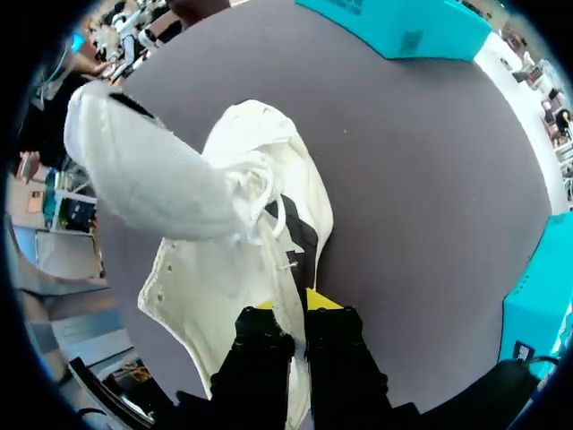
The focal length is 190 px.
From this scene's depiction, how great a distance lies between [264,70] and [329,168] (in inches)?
7.30

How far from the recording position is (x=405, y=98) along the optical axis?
178 mm

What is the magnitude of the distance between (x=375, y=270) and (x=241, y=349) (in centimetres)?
14.4

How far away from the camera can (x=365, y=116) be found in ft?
0.596

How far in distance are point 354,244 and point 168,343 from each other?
0.991 feet

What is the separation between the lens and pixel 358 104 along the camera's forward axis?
18.4 cm

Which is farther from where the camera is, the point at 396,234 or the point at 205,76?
the point at 205,76

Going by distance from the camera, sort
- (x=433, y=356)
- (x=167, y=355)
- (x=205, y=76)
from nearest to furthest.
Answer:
(x=433, y=356), (x=167, y=355), (x=205, y=76)

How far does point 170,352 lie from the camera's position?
187mm

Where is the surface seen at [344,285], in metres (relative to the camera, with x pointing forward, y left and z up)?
(0.170, -0.042, -0.062)

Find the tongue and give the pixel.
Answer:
(143, 170)

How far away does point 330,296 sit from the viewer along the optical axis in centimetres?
17.1

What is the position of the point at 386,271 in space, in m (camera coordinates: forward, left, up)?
(0.166, -0.084, -0.050)

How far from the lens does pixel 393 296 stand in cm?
16.2

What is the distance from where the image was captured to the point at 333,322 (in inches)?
2.95

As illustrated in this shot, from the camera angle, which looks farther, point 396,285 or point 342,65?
point 342,65

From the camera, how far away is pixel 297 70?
199 mm

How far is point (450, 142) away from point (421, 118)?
49 mm
